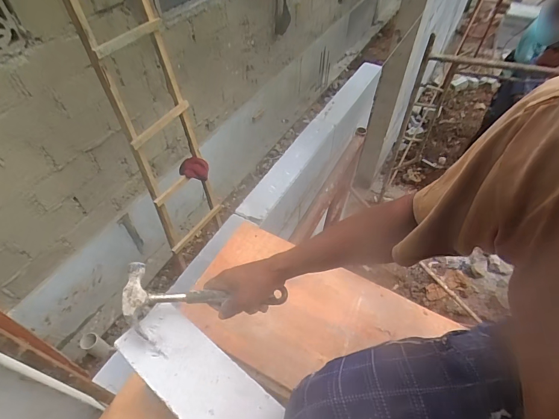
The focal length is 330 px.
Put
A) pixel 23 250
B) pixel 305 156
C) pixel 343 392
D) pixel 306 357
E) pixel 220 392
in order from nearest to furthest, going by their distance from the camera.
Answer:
1. pixel 343 392
2. pixel 220 392
3. pixel 306 357
4. pixel 305 156
5. pixel 23 250

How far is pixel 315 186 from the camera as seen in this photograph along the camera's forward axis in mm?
1412

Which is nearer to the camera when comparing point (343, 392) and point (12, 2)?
point (343, 392)

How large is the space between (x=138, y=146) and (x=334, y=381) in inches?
77.66

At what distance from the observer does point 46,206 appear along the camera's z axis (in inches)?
91.95

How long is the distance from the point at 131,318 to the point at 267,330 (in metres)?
0.318

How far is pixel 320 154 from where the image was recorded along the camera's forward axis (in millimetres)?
1461

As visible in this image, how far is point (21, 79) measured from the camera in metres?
1.967

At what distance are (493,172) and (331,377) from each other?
0.266 meters

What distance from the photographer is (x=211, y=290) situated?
21.13 inches

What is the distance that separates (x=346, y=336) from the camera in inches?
28.96

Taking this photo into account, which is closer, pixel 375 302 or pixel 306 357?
pixel 306 357

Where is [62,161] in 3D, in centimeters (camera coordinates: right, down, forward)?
(-153.8, -33.9, 237.1)

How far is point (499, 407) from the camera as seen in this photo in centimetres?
35.1

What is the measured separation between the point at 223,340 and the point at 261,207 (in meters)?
0.581

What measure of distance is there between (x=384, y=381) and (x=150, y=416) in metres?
0.500

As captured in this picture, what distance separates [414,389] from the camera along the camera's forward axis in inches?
13.63

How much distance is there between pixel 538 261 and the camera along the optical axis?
9.12 inches

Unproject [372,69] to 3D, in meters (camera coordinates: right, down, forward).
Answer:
(0.481, -0.724, 1.731)

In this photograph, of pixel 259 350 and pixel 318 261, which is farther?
pixel 259 350

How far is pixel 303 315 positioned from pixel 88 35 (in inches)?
71.28

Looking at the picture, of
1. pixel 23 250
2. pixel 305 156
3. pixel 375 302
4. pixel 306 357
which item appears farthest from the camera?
pixel 23 250

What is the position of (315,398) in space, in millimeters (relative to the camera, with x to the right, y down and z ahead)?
(38, 195, 345)
